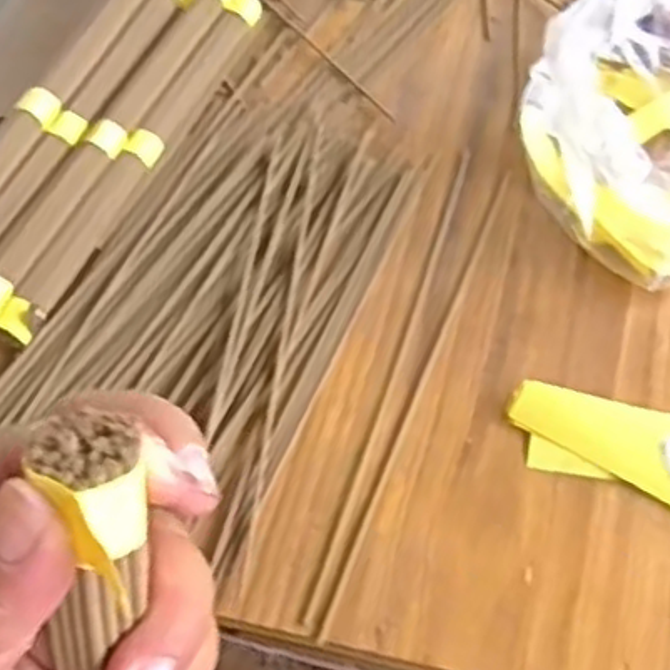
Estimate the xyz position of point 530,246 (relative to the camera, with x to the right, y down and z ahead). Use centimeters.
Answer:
(11.9, -5.4, 58.1)

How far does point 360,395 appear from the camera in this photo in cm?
53.4

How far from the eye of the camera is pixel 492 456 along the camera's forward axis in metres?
0.51

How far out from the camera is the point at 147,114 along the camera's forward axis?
0.65 m

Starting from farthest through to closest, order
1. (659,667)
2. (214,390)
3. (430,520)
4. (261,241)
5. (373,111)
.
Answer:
(373,111) > (261,241) > (214,390) > (430,520) > (659,667)

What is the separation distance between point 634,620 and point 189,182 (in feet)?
1.24

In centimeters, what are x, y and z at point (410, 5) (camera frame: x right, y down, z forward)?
(5.7, -24.9, 72.8)

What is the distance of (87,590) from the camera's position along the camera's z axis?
8.05 inches

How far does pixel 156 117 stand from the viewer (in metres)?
0.66

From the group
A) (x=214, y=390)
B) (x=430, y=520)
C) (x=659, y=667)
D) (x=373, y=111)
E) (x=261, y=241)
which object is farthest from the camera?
(x=373, y=111)

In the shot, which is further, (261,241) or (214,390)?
(261,241)

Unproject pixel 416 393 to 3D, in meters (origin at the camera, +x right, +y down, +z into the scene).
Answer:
(0.045, 0.032, 0.531)

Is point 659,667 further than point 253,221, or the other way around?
point 253,221

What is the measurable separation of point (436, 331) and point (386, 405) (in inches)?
2.17

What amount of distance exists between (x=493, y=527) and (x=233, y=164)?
0.975ft

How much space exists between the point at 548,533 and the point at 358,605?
0.326 ft

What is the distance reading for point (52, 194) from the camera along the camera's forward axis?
60.1 centimetres

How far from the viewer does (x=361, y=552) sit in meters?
0.48

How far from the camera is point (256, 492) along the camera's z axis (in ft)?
1.66

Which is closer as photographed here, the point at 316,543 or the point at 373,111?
the point at 316,543

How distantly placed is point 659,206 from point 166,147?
321 millimetres

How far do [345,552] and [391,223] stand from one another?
0.21 meters

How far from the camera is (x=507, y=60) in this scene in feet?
2.24
